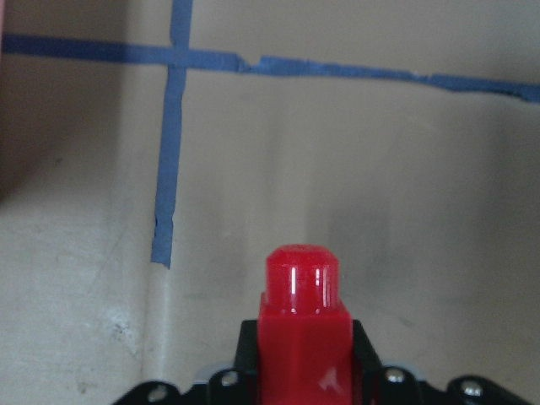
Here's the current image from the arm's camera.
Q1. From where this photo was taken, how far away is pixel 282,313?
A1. About 13.6cm.

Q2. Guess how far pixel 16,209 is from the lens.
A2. About 19.9cm.

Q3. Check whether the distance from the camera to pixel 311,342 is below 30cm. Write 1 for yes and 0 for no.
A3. 1

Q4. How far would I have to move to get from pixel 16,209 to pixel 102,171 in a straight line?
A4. About 4.8cm.

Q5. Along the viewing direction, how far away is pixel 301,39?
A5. About 20.2cm.

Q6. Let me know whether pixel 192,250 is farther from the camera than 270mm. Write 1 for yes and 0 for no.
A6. 0

